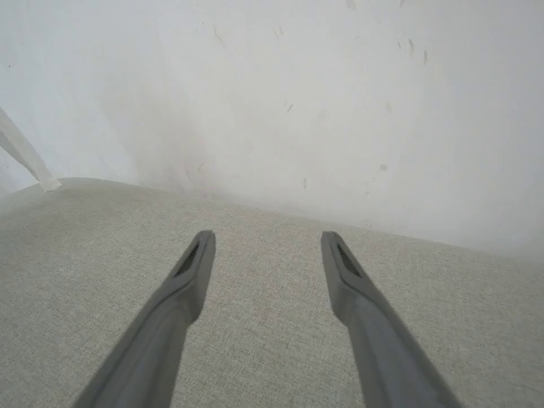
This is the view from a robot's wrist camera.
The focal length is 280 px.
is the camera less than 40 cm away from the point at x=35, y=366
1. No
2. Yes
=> 2. Yes
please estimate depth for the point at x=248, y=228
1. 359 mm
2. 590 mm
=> 1. 359 mm
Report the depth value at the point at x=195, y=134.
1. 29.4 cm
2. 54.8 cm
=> 2. 54.8 cm
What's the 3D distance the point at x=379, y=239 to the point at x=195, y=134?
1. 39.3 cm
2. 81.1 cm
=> 1. 39.3 cm
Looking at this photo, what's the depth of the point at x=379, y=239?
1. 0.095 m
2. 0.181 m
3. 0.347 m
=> 3. 0.347 m
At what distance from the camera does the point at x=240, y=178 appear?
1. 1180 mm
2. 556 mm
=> 2. 556 mm
